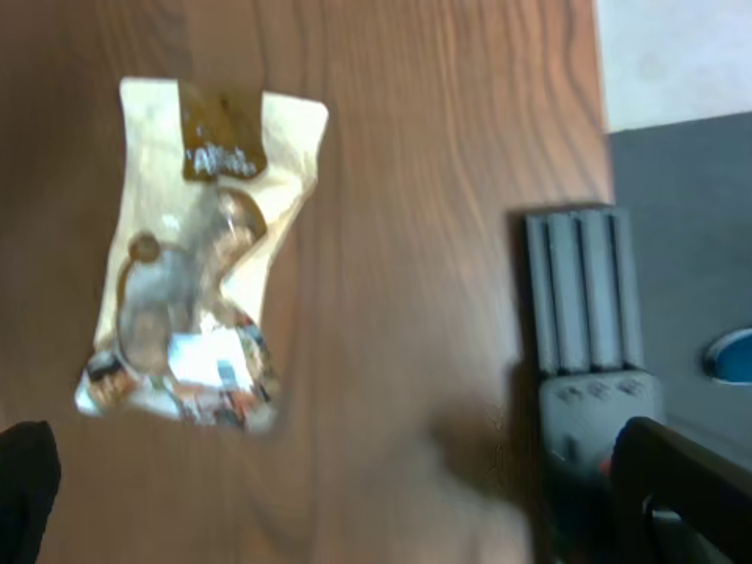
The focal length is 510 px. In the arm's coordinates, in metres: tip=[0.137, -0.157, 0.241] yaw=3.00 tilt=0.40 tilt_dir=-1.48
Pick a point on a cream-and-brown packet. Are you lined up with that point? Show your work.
Cream-and-brown packet: pixel (223, 141)
Where the gripper would land: (376, 317)
Offset right in the image: about -0.100 m
Offset up in the image: about 0.116 m
Image right, in the arm's axes = (cos(yaw), sin(yaw)) = (cos(3.00), sin(3.00)) = (-0.990, 0.141)
Image up, in the arm's axes = (-sin(yaw), cos(yaw)) = (-0.141, -0.990)
Move = offset right * image right + offset up * image up = -0.100 * (-0.990, 0.141) + 0.116 * (-0.141, -0.990) = (0.083, -0.129) m
Target = tip + move = (0.137, -0.157) + (0.083, -0.129) = (0.220, -0.286) m
Length of the move = sqrt(0.083^2 + (-0.129)^2) = 0.153 m
Lined up (within 0.02 m)? 0.153 >= 0.02, so no
